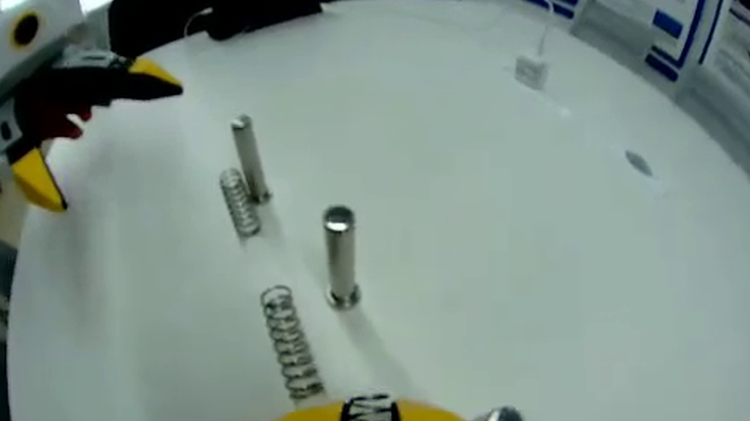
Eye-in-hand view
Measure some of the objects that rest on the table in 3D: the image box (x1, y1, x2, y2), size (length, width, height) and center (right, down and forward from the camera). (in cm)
- silver metal pin: [323, 206, 360, 309]; [1.2, 1.1, 5.9]; [-1.4, 2.4, 13.6] cm

